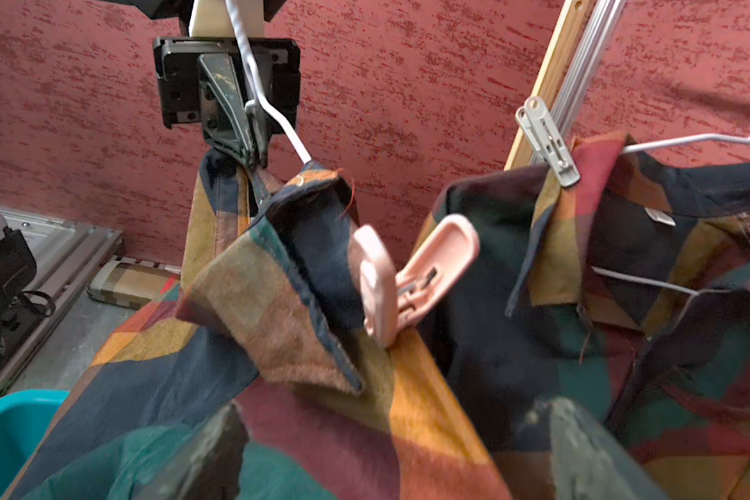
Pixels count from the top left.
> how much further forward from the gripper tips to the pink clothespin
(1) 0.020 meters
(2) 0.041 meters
2
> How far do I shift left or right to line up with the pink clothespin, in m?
Right: 0.002 meters
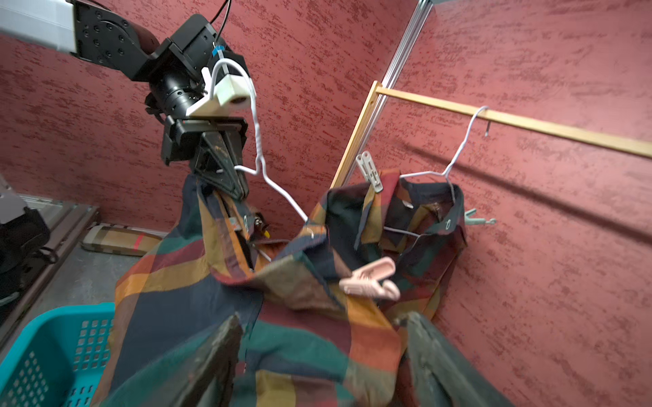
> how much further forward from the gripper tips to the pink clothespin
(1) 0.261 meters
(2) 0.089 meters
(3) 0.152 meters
2
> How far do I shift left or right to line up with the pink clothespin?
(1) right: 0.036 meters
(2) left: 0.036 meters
1
